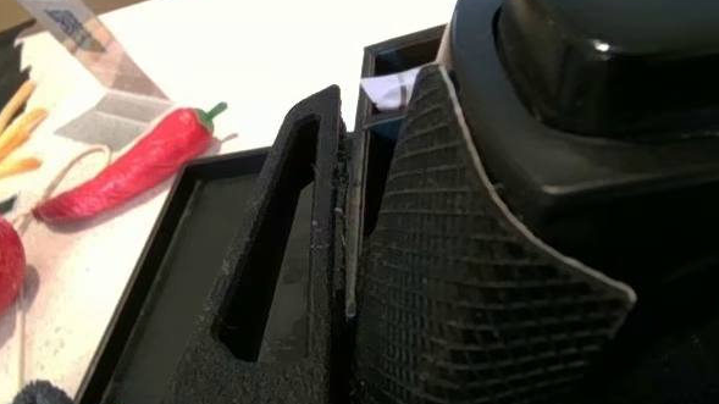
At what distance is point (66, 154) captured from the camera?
24.78 inches

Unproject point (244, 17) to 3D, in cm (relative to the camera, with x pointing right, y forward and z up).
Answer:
(-9.2, 62.6, 14.8)

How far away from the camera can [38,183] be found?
0.622 m

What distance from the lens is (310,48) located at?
55.4 centimetres

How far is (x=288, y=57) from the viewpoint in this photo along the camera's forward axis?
0.559 m

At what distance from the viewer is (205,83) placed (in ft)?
1.933

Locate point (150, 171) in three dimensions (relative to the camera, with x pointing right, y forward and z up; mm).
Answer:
(-139, 522, 20)

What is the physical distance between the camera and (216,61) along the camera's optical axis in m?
0.602

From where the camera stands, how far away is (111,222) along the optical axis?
21.07 inches

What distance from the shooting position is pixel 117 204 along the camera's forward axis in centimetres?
53.6

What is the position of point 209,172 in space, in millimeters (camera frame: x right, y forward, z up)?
(-96, 502, 19)

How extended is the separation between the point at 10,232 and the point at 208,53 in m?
0.203

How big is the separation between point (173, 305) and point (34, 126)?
32.9cm

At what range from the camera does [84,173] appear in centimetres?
59.4

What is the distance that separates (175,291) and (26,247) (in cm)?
18.2
